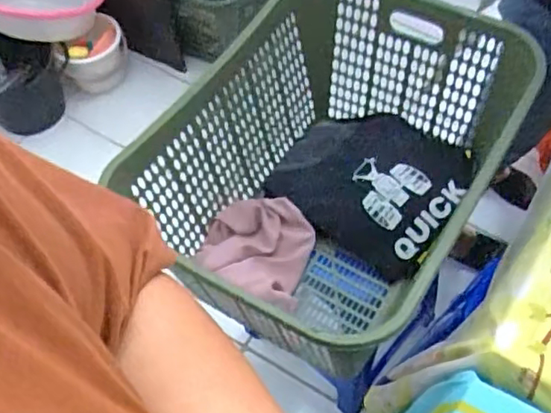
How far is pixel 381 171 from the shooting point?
39.04 inches

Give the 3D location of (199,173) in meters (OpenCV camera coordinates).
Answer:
(-0.121, -0.053, 0.945)

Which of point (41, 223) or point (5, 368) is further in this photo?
point (41, 223)

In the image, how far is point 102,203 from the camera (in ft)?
1.143

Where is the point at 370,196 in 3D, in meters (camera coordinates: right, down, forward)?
(0.159, -0.017, 0.978)

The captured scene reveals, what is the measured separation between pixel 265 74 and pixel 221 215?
251 millimetres

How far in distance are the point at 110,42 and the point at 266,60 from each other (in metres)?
0.968

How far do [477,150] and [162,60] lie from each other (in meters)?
1.353

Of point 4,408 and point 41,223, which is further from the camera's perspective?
point 41,223

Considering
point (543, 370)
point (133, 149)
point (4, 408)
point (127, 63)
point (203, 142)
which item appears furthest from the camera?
point (127, 63)

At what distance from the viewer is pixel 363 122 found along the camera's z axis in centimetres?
110.8

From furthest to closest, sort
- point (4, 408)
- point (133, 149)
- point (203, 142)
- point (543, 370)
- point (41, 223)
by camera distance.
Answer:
1. point (203, 142)
2. point (133, 149)
3. point (543, 370)
4. point (41, 223)
5. point (4, 408)

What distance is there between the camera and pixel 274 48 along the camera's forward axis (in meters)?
0.983

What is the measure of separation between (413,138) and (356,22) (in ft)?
0.752

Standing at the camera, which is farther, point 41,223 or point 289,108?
point 289,108

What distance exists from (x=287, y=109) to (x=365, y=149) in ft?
0.544

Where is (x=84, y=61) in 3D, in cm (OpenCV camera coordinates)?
(-55.7, -42.4, 175.6)

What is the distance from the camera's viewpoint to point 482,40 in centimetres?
88.9

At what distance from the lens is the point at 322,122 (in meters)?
1.137

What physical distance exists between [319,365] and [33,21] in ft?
4.279

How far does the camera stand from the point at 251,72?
0.962 metres

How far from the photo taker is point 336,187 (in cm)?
103.4

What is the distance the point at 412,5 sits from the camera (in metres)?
0.924
